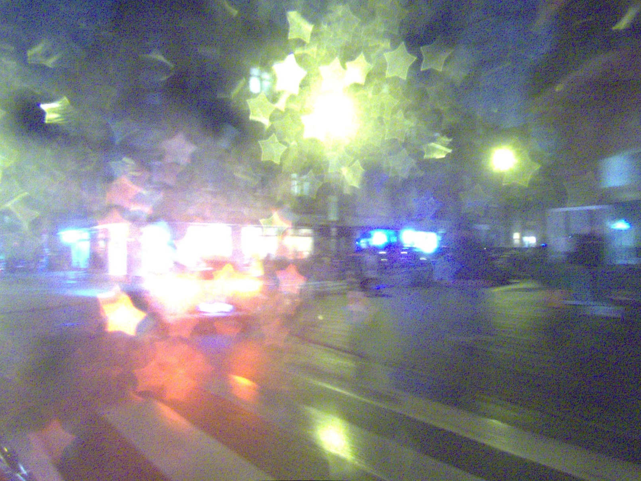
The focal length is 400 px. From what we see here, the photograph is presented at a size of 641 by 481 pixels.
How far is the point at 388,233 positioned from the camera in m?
36.4

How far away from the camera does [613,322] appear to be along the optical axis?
323 inches

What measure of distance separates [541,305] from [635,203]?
107 inches

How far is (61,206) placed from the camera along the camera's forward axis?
3571 centimetres

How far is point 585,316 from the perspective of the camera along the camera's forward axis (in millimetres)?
7630

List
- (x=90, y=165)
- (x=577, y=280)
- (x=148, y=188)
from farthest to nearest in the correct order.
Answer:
(x=90, y=165), (x=148, y=188), (x=577, y=280)

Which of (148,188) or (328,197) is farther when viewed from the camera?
(328,197)

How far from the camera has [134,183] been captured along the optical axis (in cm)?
2310

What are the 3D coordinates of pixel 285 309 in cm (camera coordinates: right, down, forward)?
(-99, 184, 1103)

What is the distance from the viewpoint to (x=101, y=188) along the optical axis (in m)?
27.2

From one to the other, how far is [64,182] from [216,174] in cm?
1975

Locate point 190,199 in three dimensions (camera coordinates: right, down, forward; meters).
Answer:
(-7.82, -2.40, 23.82)

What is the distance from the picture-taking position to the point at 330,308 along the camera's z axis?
10778mm

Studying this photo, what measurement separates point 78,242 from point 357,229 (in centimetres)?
2292

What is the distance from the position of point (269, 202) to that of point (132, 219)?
29.7 feet

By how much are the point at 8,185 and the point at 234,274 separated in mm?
63025

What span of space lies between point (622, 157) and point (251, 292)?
25.2ft

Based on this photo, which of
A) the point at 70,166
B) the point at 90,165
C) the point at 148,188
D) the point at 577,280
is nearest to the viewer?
the point at 577,280

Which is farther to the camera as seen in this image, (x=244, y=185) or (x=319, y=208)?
(x=319, y=208)

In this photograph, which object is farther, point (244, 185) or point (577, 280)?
point (244, 185)

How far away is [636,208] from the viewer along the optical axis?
8.39 meters

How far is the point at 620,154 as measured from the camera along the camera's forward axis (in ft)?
27.1

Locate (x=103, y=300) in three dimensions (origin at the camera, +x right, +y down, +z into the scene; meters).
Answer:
(-7.03, 1.88, 12.75)
